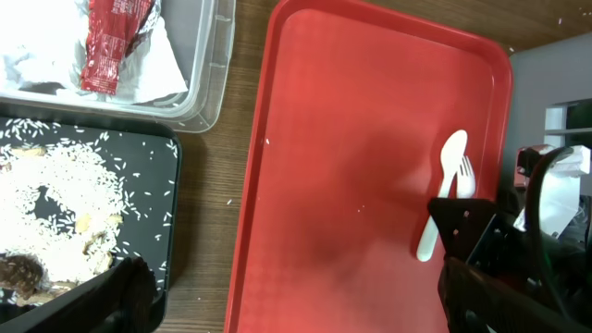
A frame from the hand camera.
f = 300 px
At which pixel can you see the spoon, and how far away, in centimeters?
<452, 154>, 35.2 cm
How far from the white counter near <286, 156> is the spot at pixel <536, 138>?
I don't see a white counter.
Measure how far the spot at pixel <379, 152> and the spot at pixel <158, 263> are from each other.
Estimated: 25.7 cm.
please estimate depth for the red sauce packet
It's 25.1 cm away.
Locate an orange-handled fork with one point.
I can't see the orange-handled fork here.
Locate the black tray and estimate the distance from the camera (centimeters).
<157, 185>, 28.7 cm
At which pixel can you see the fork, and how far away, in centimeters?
<467, 171>, 35.3 cm
